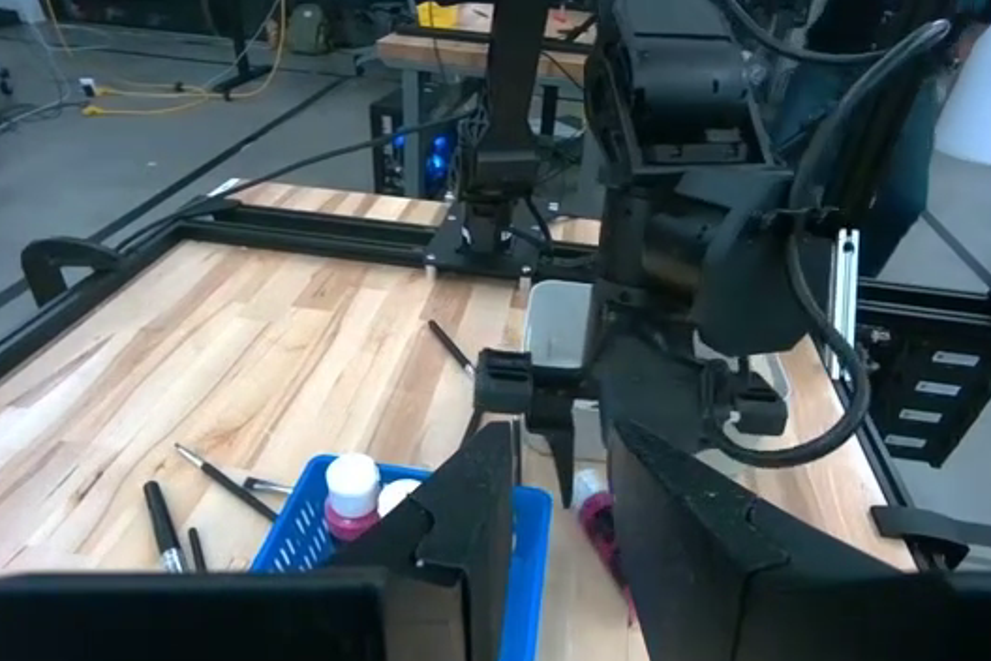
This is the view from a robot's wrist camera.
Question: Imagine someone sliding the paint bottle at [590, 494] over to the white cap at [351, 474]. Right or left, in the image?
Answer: left

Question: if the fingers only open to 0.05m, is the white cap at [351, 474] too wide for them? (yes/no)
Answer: no

